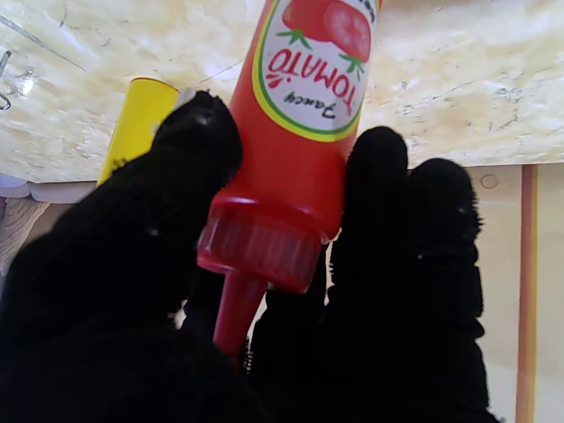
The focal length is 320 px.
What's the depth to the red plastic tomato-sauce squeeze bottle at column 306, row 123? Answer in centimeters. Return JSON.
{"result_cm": 10.0}
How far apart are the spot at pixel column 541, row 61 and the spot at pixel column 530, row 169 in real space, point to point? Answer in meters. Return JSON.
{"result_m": 0.152}
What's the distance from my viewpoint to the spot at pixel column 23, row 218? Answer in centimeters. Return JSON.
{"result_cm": 70.9}
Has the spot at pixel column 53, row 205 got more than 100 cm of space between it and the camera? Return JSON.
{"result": false}
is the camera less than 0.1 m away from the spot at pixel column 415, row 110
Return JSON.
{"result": false}
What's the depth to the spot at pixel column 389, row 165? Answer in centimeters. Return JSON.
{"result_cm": 9.6}
